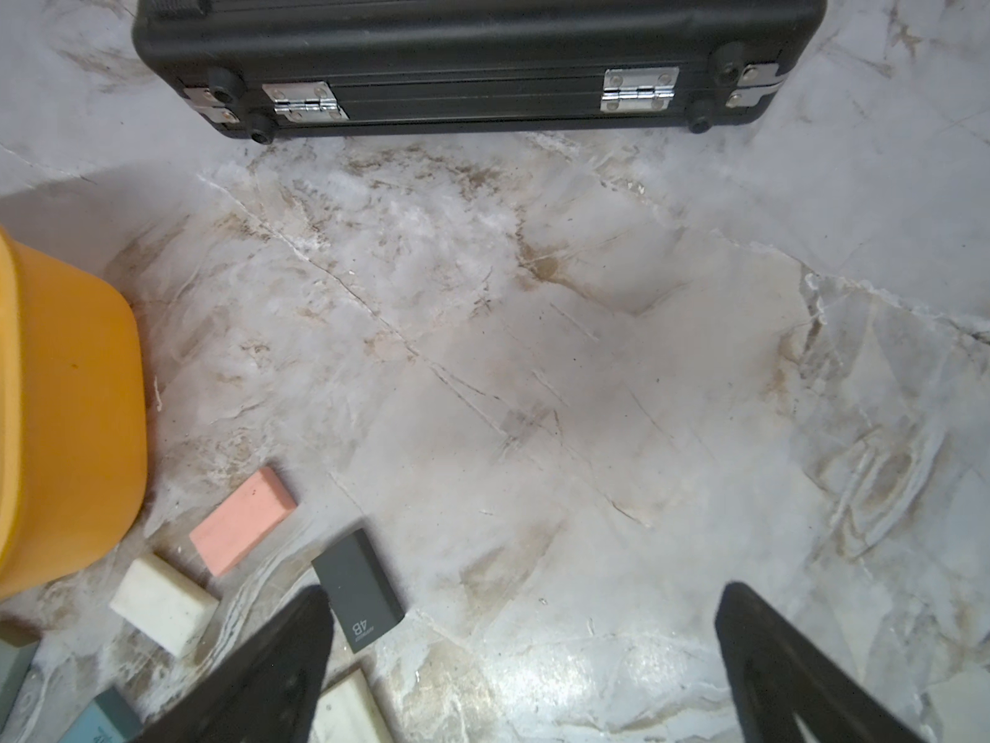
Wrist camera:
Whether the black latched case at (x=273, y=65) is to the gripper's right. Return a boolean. False
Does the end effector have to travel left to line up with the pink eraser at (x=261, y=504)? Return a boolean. True
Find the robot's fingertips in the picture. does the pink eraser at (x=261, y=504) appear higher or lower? Higher
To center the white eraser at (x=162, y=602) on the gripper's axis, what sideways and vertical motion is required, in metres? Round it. left: 0.17, down: 0.09
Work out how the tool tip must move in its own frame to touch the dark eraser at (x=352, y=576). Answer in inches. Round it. left: 3, down: 3, forward: 3
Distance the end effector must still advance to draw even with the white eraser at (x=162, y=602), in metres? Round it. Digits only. 0.07
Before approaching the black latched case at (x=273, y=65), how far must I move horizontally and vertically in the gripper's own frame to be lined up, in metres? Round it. left: 0.11, up: 0.12
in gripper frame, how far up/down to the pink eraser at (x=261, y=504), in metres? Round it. down: 0.06
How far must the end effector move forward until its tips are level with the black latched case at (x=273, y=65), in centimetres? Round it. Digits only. 16
